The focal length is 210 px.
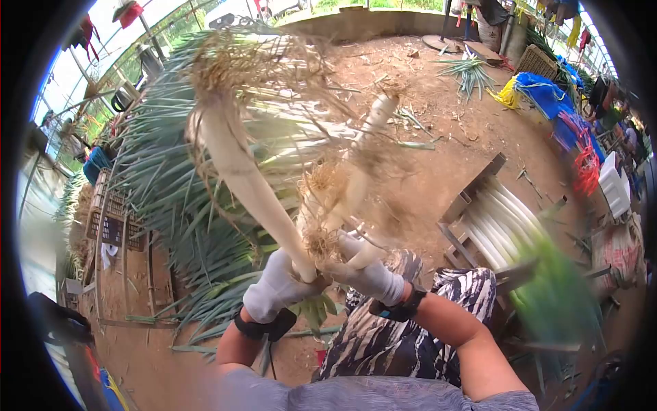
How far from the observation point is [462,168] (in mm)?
900

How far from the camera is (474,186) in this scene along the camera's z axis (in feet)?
2.01

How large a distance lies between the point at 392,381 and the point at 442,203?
2.591 ft

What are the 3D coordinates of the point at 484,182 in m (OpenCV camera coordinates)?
(0.507, -0.102, 0.597)

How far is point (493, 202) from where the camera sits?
580mm

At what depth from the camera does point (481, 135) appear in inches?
38.31

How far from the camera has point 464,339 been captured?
9.36 inches

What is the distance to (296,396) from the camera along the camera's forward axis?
192 mm

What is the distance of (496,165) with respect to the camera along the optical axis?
54.2cm

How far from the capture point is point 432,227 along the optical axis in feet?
2.69

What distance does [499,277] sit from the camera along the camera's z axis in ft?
1.71

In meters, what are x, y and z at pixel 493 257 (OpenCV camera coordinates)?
(0.514, 0.148, 0.548)

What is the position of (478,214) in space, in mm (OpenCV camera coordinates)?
(477, 6, 604)
